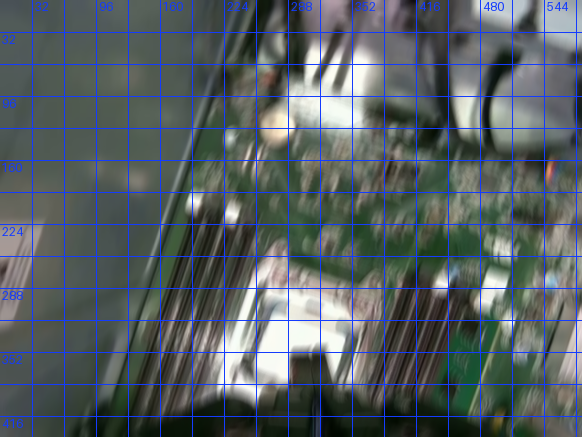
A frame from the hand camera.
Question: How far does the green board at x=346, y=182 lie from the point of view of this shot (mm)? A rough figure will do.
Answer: Around 203 mm.

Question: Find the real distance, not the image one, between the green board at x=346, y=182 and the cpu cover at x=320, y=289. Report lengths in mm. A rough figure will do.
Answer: Best guess: 62 mm.

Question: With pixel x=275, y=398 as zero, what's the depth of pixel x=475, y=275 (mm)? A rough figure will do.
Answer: Just about 95 mm.

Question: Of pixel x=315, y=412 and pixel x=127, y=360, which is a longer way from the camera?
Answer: Pixel x=127, y=360, I'd say.

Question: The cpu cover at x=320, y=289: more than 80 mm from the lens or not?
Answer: yes

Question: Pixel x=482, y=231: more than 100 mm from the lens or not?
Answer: yes

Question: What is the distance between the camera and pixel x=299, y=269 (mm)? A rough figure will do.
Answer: Looks like 201 mm.

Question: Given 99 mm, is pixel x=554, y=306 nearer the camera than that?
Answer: no

